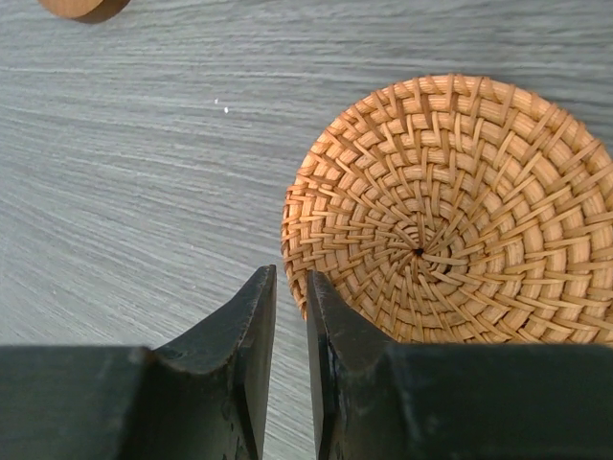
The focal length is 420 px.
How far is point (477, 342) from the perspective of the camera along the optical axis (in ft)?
0.400

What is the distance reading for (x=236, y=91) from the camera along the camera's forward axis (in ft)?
0.545

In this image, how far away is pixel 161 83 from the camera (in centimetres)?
18.7

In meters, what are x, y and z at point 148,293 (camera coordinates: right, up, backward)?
(-0.082, -0.033, -0.213)

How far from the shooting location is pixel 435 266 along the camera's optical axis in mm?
128

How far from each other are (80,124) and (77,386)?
23.1 cm

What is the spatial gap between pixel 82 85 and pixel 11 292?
0.179 m

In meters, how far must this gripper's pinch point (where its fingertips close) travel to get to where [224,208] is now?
0.048

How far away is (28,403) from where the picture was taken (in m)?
0.031

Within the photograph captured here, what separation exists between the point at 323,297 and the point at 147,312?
0.140 metres

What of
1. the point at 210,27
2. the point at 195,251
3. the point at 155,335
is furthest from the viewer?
the point at 155,335

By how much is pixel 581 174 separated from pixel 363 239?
0.206ft

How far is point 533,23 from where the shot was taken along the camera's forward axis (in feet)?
0.366

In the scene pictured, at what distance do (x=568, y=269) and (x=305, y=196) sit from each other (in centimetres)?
8.1

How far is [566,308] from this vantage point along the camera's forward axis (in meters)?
0.107

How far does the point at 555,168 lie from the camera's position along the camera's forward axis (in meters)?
0.104

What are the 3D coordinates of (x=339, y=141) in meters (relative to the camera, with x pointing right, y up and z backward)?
(0.011, 0.029, -0.136)

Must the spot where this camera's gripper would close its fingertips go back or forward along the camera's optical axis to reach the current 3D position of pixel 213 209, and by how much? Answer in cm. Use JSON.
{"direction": "forward", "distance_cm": 3.2}

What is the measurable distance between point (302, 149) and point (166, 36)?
0.286ft

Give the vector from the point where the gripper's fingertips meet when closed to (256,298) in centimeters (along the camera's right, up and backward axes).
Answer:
(-0.7, -0.1, 3.9)

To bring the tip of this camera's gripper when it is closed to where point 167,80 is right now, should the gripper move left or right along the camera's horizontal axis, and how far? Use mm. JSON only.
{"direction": "left", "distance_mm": 56}

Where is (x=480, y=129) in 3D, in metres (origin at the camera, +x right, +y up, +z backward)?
(0.047, 0.027, -0.114)

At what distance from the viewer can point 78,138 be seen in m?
0.227

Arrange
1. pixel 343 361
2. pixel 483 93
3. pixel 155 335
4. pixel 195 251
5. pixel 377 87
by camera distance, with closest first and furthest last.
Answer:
1. pixel 343 361
2. pixel 483 93
3. pixel 377 87
4. pixel 195 251
5. pixel 155 335

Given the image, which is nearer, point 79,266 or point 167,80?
point 167,80

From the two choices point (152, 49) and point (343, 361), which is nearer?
point (343, 361)

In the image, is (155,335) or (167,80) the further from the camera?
(155,335)
